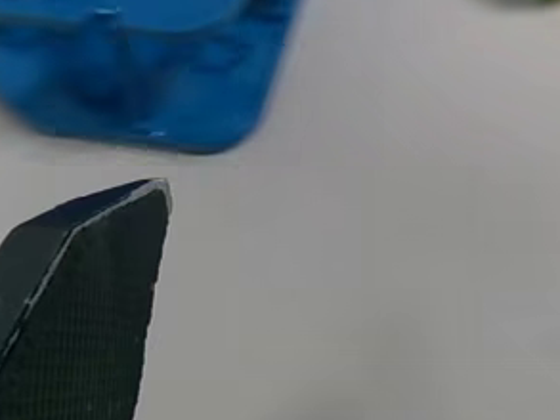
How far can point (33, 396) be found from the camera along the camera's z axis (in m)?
0.07

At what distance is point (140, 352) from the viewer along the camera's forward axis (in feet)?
0.31

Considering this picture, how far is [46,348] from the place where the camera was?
2.80 inches

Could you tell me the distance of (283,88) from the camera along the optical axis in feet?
0.75

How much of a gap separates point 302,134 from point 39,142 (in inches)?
3.03

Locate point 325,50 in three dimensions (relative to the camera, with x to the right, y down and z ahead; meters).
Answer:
(0.015, -0.051, 0.236)

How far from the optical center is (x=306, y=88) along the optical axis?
8.97 inches

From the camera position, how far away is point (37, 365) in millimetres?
69

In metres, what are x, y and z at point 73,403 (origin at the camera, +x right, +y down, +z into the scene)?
(-0.019, 0.018, 0.076)

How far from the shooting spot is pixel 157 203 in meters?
0.10

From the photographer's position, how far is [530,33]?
0.23 metres

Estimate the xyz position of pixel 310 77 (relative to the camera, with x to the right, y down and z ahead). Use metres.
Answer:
(0.010, -0.041, 0.230)

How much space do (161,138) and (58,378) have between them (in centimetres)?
14.6

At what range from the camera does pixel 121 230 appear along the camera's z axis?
0.295ft
